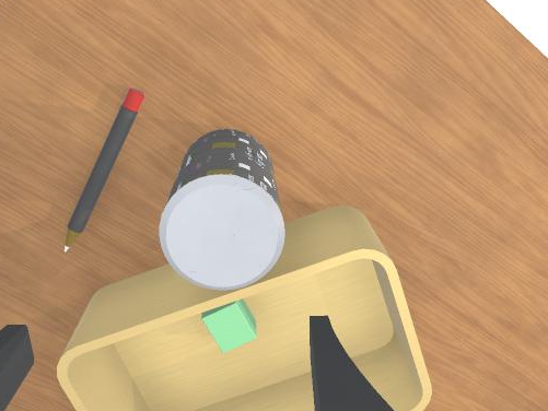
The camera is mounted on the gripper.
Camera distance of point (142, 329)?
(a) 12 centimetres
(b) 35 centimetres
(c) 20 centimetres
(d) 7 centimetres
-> (b)
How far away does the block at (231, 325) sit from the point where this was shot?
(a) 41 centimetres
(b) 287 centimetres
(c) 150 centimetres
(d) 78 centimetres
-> (a)
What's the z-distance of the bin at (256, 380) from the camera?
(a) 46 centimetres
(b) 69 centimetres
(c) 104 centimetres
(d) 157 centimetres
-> (a)
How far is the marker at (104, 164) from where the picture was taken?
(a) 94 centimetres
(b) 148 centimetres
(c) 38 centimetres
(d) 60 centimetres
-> (c)
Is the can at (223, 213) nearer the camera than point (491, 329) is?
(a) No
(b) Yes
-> (b)
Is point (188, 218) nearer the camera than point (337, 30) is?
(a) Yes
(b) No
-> (a)
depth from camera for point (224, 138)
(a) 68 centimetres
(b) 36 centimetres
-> (b)
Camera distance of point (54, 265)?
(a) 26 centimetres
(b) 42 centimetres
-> (b)
